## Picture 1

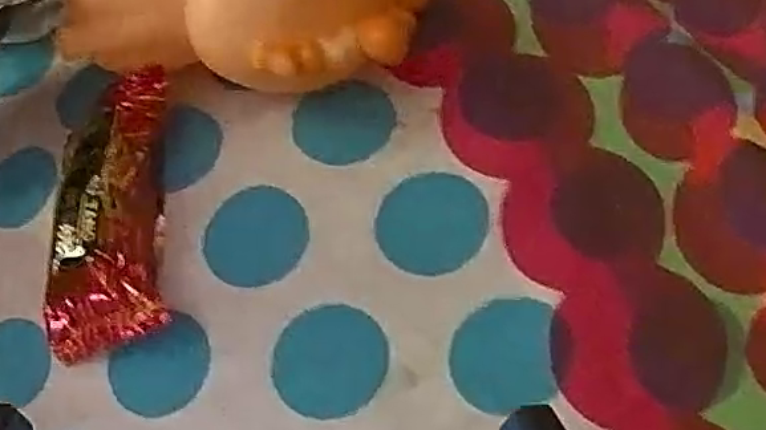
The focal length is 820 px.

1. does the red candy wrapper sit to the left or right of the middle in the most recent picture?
Left.
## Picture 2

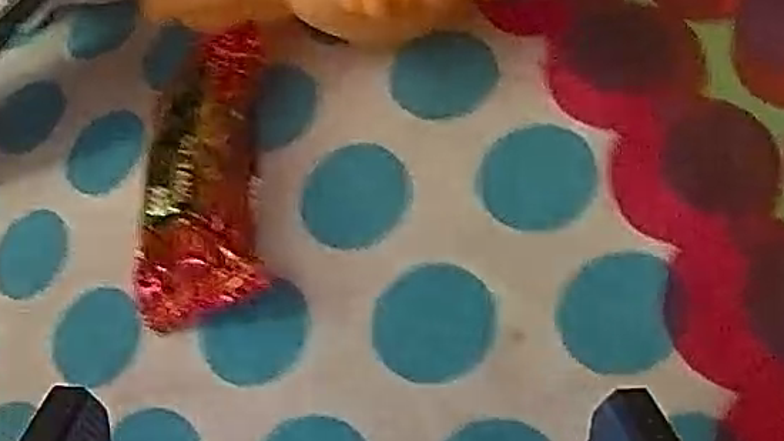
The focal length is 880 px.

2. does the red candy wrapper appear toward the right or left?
Left.
